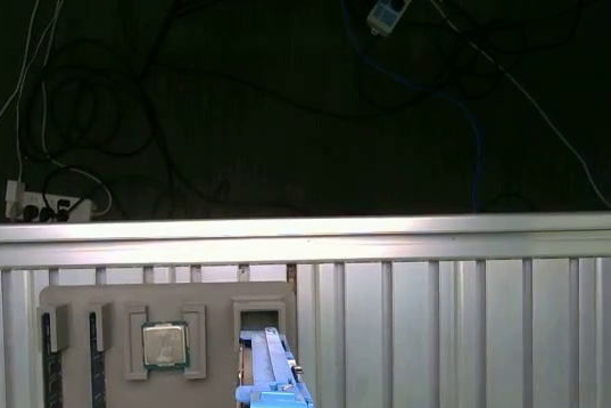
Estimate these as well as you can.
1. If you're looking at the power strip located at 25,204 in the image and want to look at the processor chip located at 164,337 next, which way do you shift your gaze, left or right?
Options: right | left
right
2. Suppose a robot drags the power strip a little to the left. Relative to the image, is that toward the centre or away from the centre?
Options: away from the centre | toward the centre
away from the centre
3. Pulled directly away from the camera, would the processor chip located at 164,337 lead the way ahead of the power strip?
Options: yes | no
no
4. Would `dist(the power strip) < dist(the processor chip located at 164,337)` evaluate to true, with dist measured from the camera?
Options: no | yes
no
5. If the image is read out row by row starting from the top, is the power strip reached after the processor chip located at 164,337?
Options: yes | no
no
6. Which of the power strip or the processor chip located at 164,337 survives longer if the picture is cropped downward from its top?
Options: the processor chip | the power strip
the processor chip
